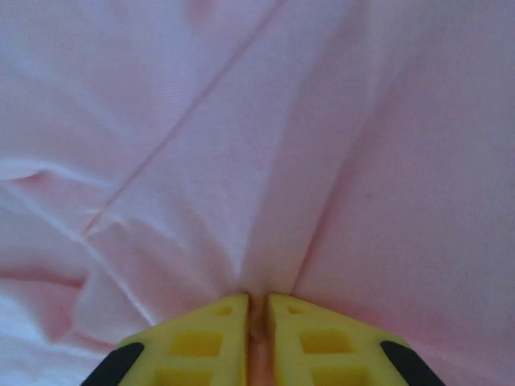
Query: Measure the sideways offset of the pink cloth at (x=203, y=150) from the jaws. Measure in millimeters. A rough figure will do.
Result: 16 mm to the left
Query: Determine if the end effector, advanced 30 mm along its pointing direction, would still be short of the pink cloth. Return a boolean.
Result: false
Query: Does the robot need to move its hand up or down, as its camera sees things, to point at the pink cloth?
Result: up
